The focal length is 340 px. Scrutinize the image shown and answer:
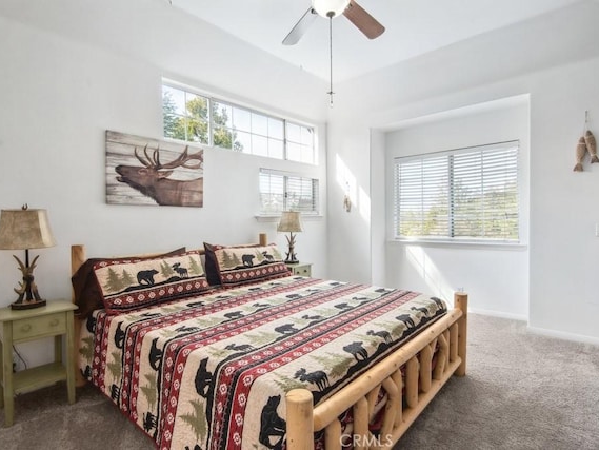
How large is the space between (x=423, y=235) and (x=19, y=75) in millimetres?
4623

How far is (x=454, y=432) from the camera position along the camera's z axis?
77.1 inches

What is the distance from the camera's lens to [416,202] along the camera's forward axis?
4.86m

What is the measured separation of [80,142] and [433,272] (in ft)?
14.1

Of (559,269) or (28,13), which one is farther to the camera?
(559,269)

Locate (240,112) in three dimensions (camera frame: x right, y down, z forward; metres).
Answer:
(-0.70, -1.34, 4.03)

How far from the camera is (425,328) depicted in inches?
89.9

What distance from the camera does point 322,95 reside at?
15.2ft

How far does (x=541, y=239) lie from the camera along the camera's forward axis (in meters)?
3.52

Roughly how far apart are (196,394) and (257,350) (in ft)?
1.07

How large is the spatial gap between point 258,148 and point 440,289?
306 centimetres

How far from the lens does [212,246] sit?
323 centimetres

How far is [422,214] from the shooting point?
4.80 meters

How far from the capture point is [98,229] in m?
2.76

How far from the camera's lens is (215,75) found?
351cm

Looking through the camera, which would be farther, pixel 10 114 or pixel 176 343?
pixel 10 114

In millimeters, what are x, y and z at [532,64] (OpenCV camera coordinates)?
(2305, -1589, 3439)

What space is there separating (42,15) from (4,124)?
83 cm

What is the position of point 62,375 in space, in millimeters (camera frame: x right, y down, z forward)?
(-1607, 1020, 2262)

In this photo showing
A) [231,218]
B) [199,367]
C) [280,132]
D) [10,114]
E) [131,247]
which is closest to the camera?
[199,367]

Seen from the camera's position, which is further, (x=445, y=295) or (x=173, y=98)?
(x=445, y=295)

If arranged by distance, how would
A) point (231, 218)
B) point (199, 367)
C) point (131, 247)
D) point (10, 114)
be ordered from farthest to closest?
point (231, 218), point (131, 247), point (10, 114), point (199, 367)

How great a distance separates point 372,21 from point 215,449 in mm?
2602
